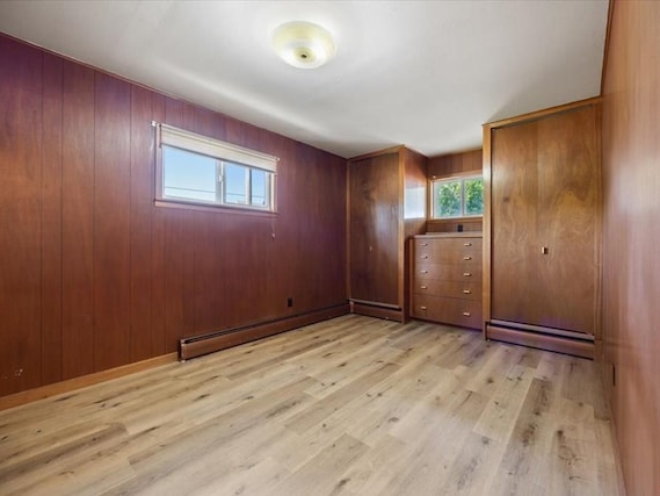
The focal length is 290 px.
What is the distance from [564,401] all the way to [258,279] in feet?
9.18

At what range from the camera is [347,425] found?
5.34ft

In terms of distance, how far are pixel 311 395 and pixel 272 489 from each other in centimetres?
75

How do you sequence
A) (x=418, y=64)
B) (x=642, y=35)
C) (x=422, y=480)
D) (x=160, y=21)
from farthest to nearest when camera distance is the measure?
1. (x=418, y=64)
2. (x=160, y=21)
3. (x=422, y=480)
4. (x=642, y=35)

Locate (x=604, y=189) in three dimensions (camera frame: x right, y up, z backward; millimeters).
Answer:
(1985, 418, -2033)

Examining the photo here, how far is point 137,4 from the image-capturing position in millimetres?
1627

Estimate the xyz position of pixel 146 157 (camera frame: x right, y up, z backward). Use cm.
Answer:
(-149, 74, -246)

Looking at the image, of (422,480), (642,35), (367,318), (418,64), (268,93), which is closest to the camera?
(642,35)

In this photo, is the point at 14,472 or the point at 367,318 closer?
the point at 14,472

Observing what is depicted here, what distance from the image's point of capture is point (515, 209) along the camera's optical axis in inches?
115

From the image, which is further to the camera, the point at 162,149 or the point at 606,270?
the point at 162,149

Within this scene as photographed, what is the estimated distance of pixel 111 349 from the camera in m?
2.28

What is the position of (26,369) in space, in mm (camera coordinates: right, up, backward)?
(-1932, -777, -1959)

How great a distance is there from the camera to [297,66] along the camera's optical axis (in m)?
1.99

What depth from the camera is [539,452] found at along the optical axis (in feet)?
4.50

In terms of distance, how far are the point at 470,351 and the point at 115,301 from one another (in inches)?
119

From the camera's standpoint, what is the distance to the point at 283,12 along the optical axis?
163 centimetres

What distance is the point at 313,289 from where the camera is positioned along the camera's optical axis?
3901 mm

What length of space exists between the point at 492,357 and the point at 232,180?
3.03m

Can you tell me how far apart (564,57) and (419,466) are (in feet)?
8.77

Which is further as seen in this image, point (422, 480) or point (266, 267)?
point (266, 267)

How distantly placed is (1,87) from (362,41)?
223 centimetres

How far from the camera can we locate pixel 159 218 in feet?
8.36
